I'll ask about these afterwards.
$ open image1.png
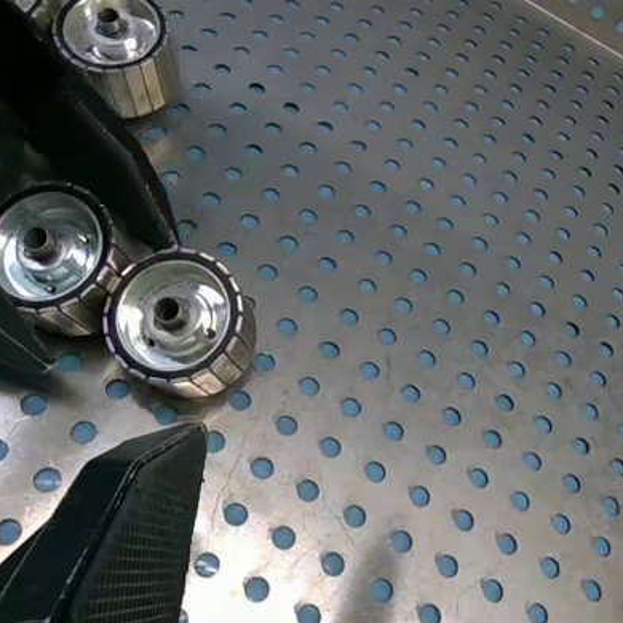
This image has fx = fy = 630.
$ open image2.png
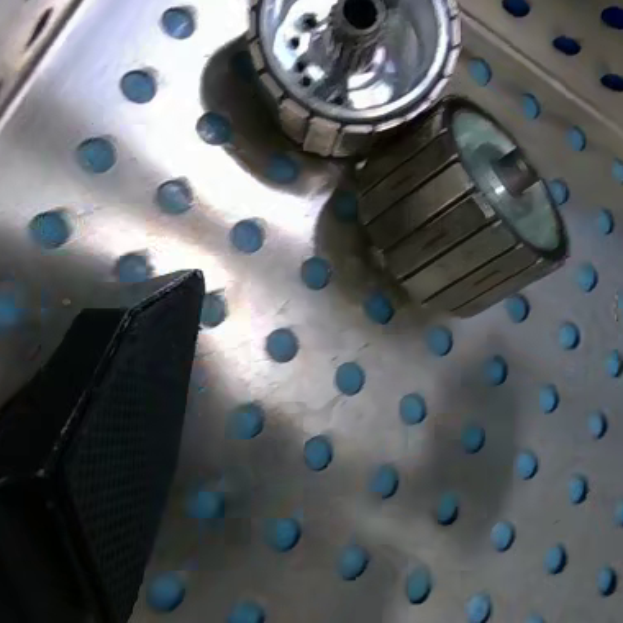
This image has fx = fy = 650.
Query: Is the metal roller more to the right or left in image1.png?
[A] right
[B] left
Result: [B] left
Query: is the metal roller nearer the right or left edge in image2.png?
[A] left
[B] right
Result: [B] right
